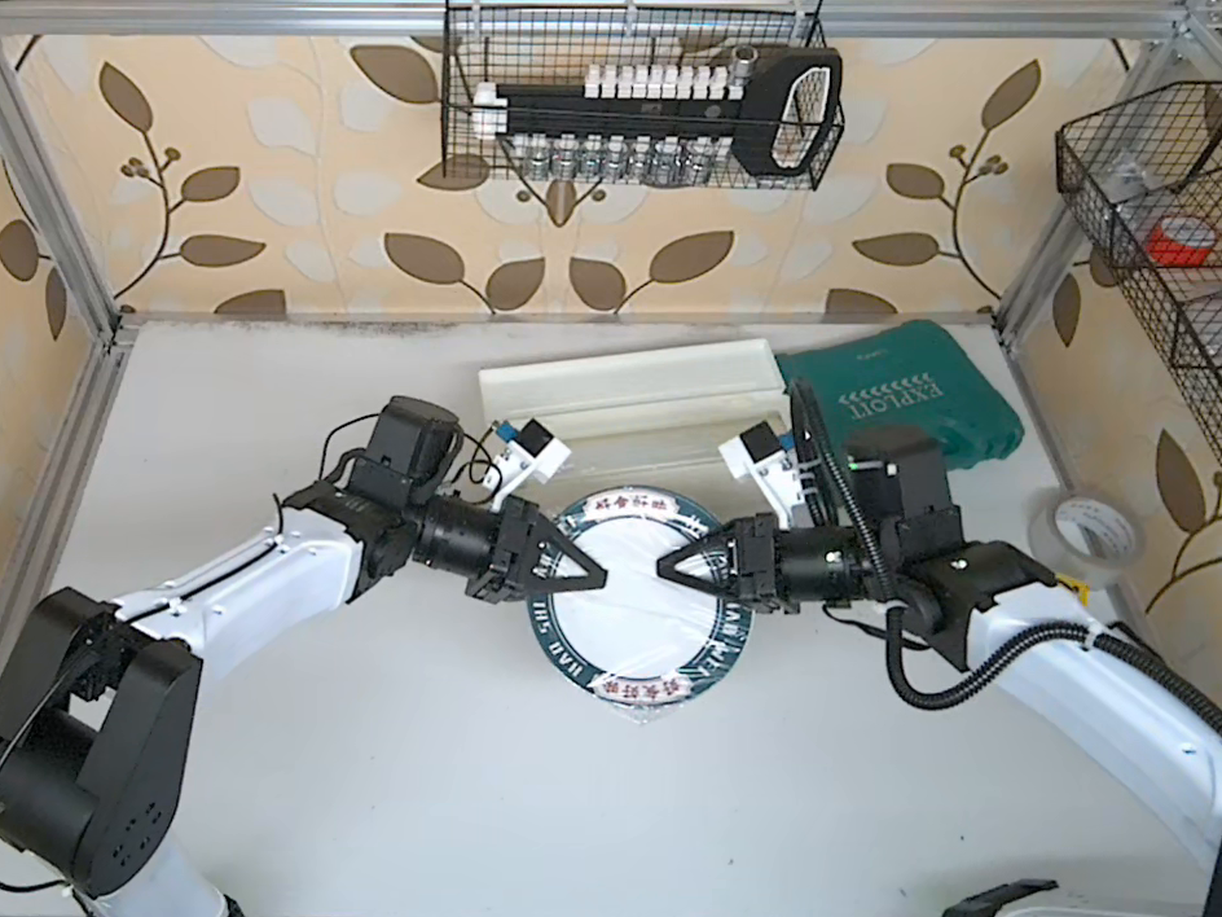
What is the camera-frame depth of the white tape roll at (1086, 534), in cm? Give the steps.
Real size ≈ 11.8 cm
Edges: (1030, 512), (1141, 556)
Size in the image = √((1141 - 1030)² + (556 - 512)²) = 119 px
Focal length ≈ 950 px
Distance from the camera = focal length × real size / size in the image = 950 × 11.8 / 119 = 94.2 cm
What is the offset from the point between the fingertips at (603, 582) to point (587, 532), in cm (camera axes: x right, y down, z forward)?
-1.3, -3.9, 1.1
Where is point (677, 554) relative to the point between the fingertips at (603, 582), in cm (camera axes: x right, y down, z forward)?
5.8, -2.4, -1.2
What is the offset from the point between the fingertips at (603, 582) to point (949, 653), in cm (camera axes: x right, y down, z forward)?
20.2, 1.6, -16.8
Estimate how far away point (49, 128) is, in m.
1.059
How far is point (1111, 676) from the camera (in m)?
0.518
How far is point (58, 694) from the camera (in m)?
0.511
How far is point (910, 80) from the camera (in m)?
0.995
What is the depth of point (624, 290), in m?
1.240
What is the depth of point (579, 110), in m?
0.837
